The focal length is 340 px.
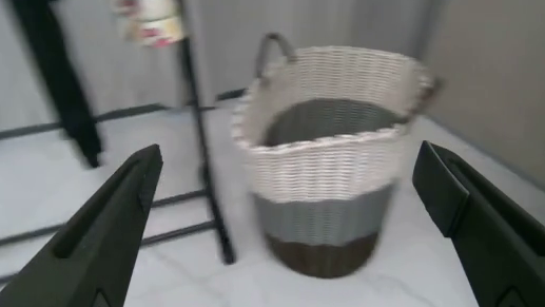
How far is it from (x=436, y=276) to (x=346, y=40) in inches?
47.67

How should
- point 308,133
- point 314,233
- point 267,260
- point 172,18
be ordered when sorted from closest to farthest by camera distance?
point 172,18, point 314,233, point 267,260, point 308,133

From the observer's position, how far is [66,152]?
4.248 feet

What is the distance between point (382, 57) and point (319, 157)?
1.480 feet

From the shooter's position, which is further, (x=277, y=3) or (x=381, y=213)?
(x=277, y=3)

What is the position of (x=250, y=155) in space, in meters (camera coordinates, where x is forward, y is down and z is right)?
(0.600, 0.004, -0.039)

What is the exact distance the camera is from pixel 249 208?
108.6cm

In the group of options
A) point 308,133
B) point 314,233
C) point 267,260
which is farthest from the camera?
point 308,133

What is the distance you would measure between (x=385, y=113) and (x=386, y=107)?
0.018 m

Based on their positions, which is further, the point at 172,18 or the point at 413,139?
the point at 413,139

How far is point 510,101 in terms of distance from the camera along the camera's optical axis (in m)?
1.183

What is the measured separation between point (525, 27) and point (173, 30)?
1146 mm

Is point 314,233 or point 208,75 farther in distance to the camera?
point 208,75

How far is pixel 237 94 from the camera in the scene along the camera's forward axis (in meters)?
1.647

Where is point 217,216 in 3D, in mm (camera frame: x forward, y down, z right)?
(998, 186, -161)

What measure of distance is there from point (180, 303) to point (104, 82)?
103.5 centimetres

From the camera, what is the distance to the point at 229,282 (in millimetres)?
856

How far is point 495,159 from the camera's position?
1248 mm

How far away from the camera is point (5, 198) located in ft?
3.572

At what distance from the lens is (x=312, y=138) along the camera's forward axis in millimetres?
1061

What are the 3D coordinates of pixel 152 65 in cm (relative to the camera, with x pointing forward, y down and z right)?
(146.4, -37.8, -51.9)

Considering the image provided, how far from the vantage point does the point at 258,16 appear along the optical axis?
148.7 centimetres

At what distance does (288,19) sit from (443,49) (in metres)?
0.662
